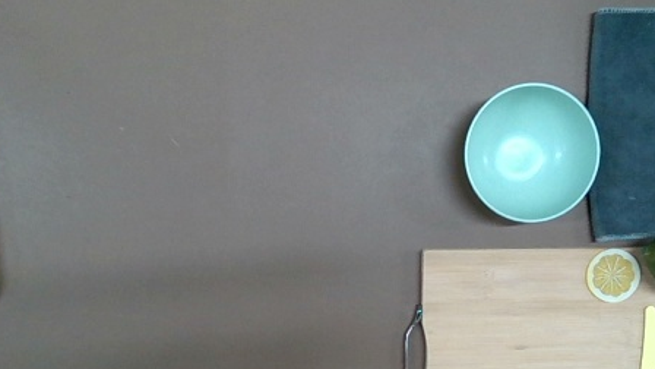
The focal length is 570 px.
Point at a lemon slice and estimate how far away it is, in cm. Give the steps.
Pixel: (614, 274)
Edge pixels: (613, 249), (613, 302)
Span in the image = 302 - 249 = 53 px
Physical span ~ 5.7 cm
Depth = focal length * physical span / span in the image = 570 * 5.7 / 53 = 61.3 cm
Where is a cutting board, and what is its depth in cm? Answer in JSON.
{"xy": [532, 359], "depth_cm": 61.5}
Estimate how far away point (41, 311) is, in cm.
59.4
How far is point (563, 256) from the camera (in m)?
0.605
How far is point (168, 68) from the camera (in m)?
0.569
